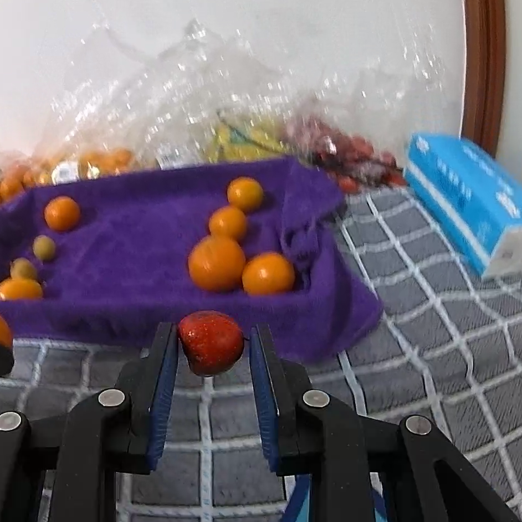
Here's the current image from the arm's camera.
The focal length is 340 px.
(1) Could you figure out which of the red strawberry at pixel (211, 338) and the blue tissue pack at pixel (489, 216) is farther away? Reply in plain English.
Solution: When the red strawberry at pixel (211, 338) and the blue tissue pack at pixel (489, 216) are compared by camera distance, the farther is the blue tissue pack.
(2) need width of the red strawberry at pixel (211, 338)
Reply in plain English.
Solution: The physical width of the red strawberry at pixel (211, 338) comes out to 0.021 m.
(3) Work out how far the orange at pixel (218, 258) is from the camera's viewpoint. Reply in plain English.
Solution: The distance between the lens and the orange at pixel (218, 258) is 0.240 m.
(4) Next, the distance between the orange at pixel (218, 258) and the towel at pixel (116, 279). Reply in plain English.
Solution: The segment joining the orange at pixel (218, 258) and the towel at pixel (116, 279) has a length of 0.097 m.
